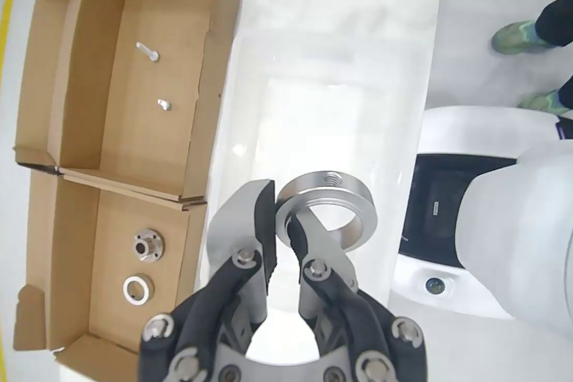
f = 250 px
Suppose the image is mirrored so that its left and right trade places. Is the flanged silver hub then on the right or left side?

right

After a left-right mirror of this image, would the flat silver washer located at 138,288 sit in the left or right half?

right

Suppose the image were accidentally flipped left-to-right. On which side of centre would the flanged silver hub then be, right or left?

right

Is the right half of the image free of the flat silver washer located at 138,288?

yes

